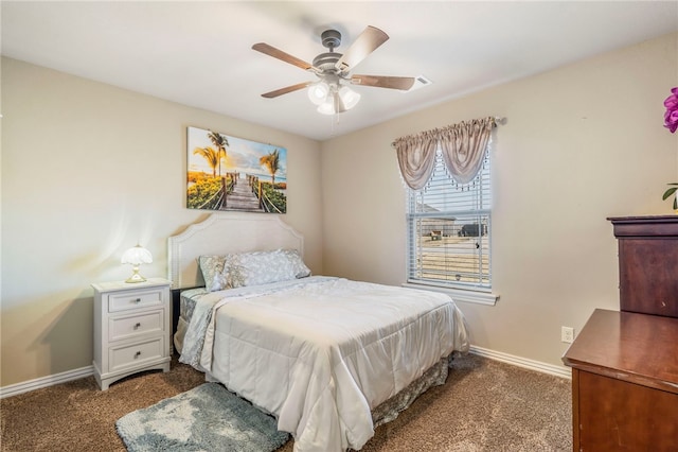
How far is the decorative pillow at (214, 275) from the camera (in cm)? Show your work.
Edges: (212, 255), (212, 291)
Physical size ≈ 34.8 cm
Apparent size = 291 − 255 = 36 px
Focal length ≈ 320 px
Distance = focal length × physical size / apparent size = 320 × 34.8 / 36 = 309.3 cm
